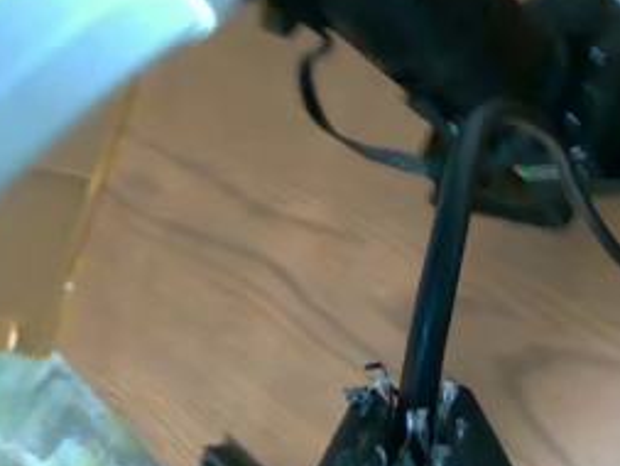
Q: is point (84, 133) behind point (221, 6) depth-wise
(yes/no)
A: Yes
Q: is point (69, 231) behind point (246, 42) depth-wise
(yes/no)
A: Yes
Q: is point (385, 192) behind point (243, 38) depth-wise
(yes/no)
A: No
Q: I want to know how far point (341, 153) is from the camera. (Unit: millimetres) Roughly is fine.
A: Somewhere near 641 mm.
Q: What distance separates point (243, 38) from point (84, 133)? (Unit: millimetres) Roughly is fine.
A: I get 250 mm.
